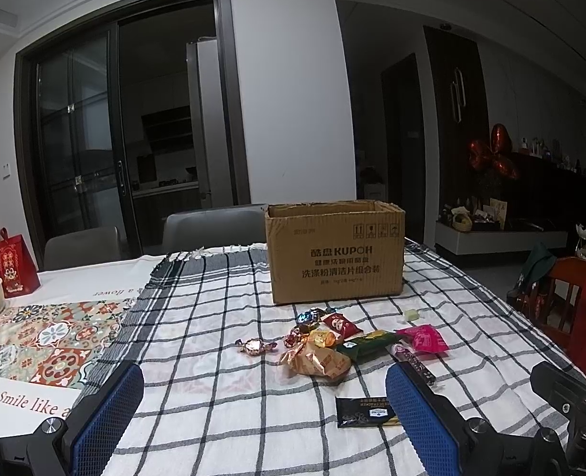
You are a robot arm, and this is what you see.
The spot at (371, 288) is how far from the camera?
Roughly 49.3cm
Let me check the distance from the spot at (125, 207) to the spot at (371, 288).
Roughly 160.9cm
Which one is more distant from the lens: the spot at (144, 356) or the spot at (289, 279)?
The spot at (289, 279)
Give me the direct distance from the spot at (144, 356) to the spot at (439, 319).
Roughly 45.9cm
